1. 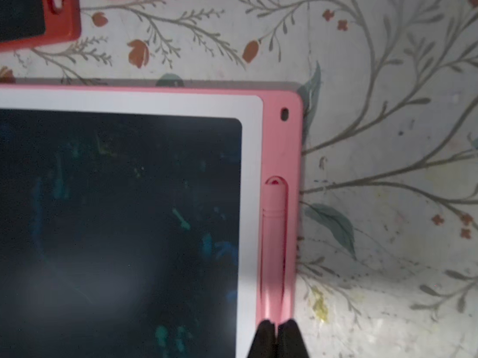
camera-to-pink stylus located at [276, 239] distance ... 12 cm.
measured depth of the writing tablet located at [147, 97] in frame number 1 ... 13 cm.
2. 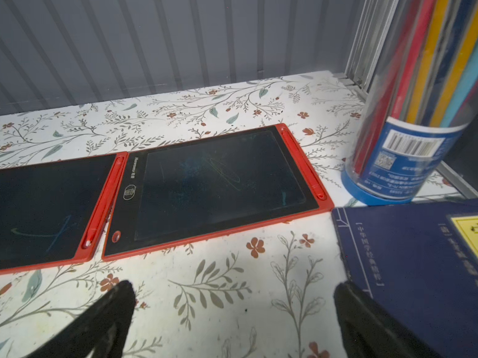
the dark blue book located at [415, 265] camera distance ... 15 cm.
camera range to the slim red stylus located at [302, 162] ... 24 cm.
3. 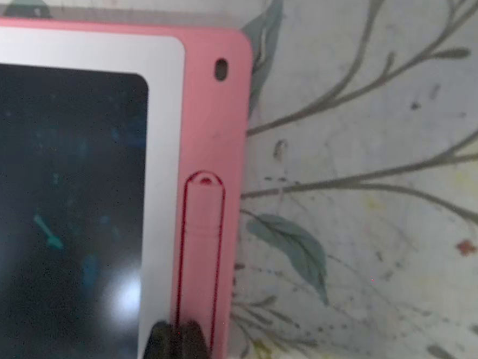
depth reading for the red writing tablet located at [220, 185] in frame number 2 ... 22 cm.
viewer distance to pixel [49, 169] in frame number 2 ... 26 cm.
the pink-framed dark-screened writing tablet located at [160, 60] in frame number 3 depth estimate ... 8 cm.
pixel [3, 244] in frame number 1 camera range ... 17 cm.
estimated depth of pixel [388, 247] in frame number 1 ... 11 cm.
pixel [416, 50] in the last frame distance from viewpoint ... 9 cm.
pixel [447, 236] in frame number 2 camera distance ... 16 cm.
